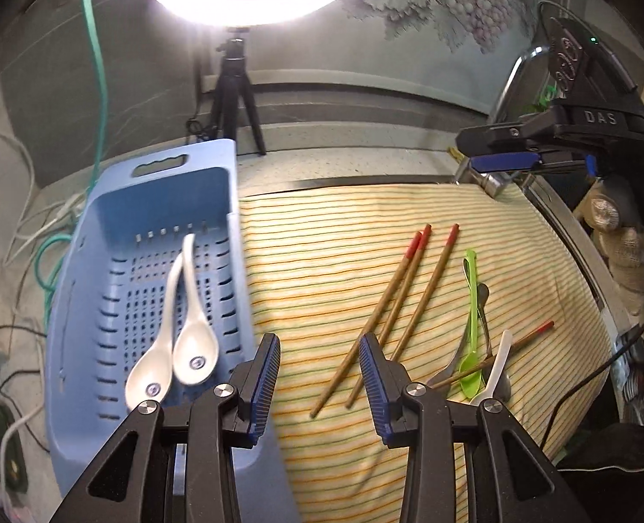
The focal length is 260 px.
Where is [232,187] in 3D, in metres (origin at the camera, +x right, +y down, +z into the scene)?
(-0.082, -0.069, 0.225)

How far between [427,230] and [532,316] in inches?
6.82

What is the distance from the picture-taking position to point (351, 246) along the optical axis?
262 mm

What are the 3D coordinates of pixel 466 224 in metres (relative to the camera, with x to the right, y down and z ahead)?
(0.193, -0.051, 0.310)

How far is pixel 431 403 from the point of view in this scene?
0.222ft

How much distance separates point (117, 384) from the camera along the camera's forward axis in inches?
6.61

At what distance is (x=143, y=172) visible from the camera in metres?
0.234

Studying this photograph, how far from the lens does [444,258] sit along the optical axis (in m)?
0.266

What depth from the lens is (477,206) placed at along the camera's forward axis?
34.1cm

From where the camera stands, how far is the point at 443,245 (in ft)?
0.925

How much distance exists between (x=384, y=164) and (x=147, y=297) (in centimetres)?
41.4

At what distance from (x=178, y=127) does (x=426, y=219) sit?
1.278 feet

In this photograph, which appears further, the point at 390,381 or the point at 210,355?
the point at 210,355

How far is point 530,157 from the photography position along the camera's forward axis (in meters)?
0.144

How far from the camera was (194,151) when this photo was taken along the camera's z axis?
25.8 cm

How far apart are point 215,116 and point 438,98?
47.5cm

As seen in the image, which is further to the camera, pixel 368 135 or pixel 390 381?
pixel 368 135

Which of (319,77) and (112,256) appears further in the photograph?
(319,77)

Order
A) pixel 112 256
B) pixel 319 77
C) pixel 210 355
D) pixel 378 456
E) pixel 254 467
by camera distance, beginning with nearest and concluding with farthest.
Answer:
pixel 254 467, pixel 378 456, pixel 210 355, pixel 112 256, pixel 319 77

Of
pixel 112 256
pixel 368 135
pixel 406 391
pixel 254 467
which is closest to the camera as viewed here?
pixel 406 391

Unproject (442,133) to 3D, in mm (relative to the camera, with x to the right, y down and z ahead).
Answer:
(263, -282, 481)

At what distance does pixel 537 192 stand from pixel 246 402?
0.778m
